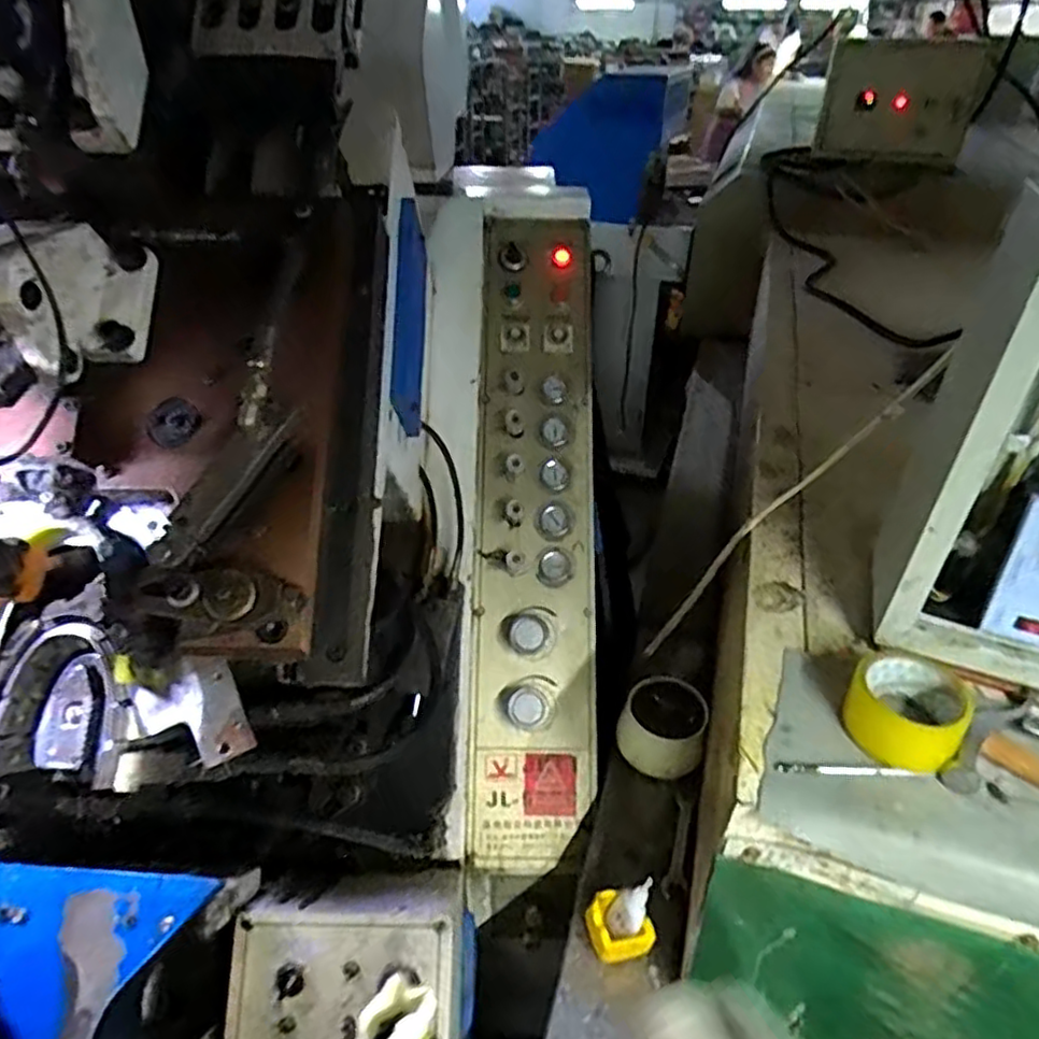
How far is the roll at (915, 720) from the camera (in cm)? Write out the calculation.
Edge pixels: (846, 692), (967, 732)
True span: about 11.1 cm
Span in the image = sqrt((967 - 846)^2 + (732 - 692)^2) = 127 px
Focal length: about 720 px
Depth = focal length * true span / span in the image = 720 * 11.1 / 127 = 62.9 cm
